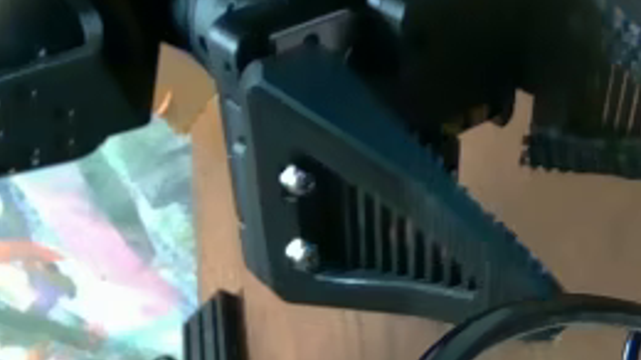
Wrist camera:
Of pixel <277, 168> and pixel <491, 53>, which sits deeper in the scene?
Answer:
pixel <491, 53>
Depth to pixel <87, 228>, please.
Answer:
114.9 centimetres
For this image, determine the depth of pixel <447, 53>.
Answer:
21.3 centimetres
Taking 20 centimetres as the threshold, is pixel <612, 277> beyond it from the camera?
Answer:
yes
